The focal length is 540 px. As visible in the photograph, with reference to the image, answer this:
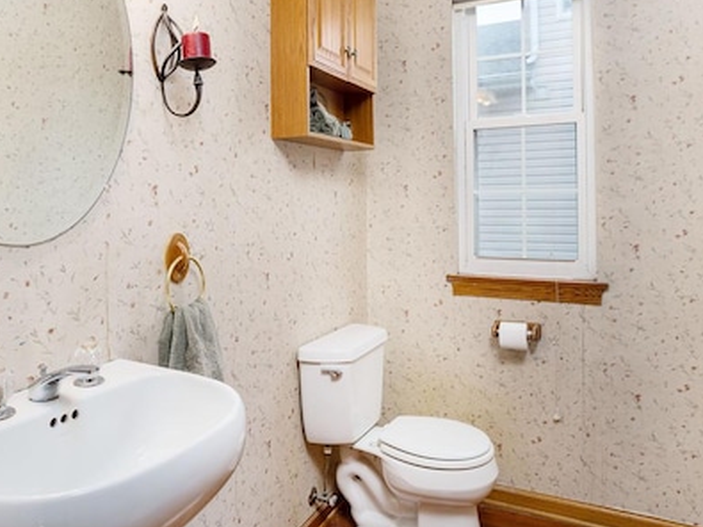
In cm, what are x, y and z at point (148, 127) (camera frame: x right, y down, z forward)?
(-53, -36, 134)

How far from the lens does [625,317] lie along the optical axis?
222 centimetres

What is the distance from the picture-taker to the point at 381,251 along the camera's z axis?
103 inches

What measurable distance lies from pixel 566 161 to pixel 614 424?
3.49 feet

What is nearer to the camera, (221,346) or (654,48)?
(221,346)

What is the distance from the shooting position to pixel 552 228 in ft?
7.65

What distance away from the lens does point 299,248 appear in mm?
2062

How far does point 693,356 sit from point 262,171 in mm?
1740

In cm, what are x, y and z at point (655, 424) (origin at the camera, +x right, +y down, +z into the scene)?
(115, 60, 222)

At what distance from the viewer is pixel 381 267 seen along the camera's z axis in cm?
262

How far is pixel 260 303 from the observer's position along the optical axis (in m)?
1.83

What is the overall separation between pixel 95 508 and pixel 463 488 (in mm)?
1447

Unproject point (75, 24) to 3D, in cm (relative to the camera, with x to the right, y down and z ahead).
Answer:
(-63, -55, 114)

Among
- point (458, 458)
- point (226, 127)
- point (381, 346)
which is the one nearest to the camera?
point (226, 127)

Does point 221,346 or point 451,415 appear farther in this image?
point 451,415

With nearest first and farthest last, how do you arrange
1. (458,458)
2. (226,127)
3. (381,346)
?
(226,127) < (458,458) < (381,346)

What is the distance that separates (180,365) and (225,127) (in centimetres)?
72

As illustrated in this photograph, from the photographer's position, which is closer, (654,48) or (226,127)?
(226,127)

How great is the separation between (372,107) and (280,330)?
3.36 feet

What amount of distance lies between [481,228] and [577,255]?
1.32 feet

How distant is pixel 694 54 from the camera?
6.65ft

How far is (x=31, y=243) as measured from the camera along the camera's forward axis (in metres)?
1.07

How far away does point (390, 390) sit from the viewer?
2.64 metres
